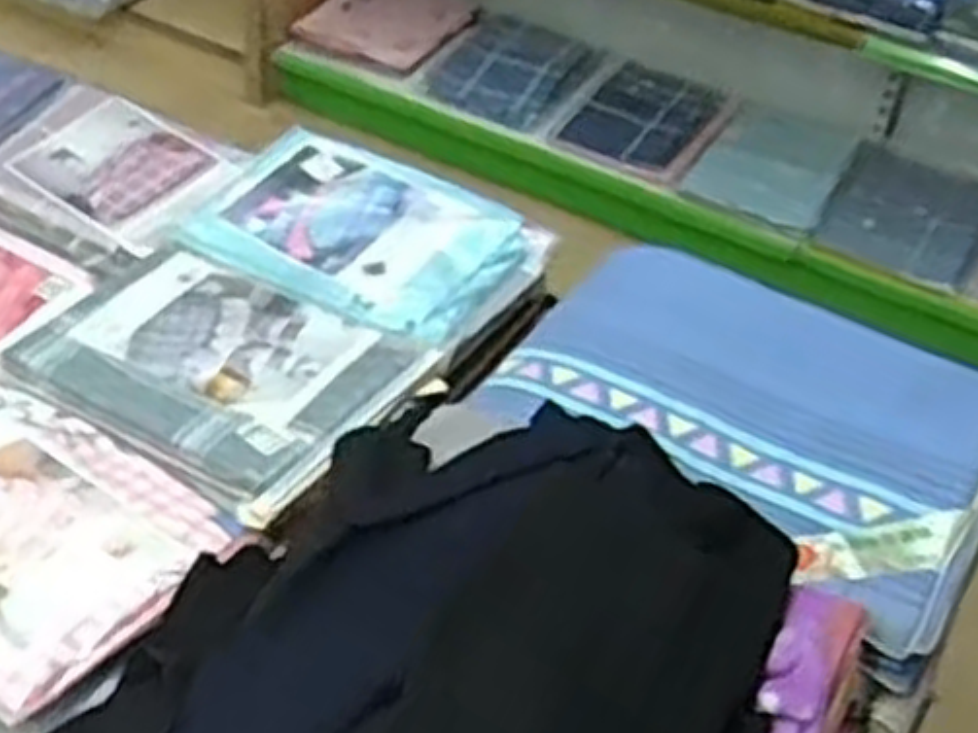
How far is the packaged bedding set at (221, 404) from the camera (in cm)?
154.5
